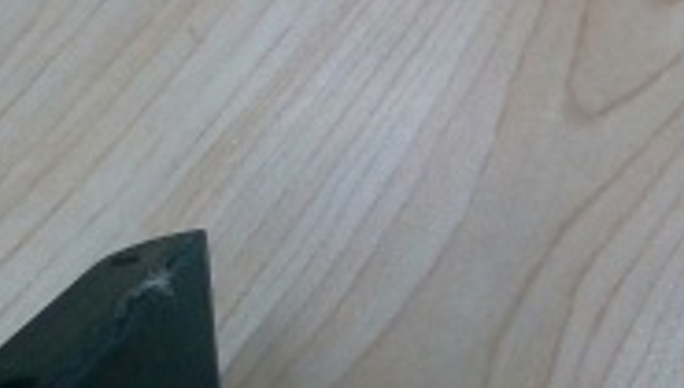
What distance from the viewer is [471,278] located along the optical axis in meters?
0.11

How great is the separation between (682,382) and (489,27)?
2.52 inches

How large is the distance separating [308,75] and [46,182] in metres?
0.04

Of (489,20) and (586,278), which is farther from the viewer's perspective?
(489,20)

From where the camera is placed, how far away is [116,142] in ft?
0.41

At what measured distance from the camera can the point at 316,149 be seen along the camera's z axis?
0.12 m

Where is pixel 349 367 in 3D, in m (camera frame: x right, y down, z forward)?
(0.001, 0.023, 0.104)

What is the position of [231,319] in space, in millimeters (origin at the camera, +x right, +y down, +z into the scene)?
(-15, 17, 110)

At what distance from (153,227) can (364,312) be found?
0.03 metres

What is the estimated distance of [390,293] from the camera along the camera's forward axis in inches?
4.28

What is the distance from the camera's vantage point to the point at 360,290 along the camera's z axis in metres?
0.11

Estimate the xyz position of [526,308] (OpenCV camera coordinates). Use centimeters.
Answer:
(2.5, 1.5, 10.5)

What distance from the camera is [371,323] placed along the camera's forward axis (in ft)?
0.35

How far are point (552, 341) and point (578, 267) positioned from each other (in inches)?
0.46

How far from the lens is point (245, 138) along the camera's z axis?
124 millimetres

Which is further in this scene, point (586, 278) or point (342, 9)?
point (342, 9)

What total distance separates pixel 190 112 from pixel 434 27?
4.1cm

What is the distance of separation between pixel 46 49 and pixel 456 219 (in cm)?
7.3

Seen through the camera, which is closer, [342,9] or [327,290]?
[327,290]

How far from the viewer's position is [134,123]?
0.420 ft

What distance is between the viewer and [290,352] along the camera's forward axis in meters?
0.11
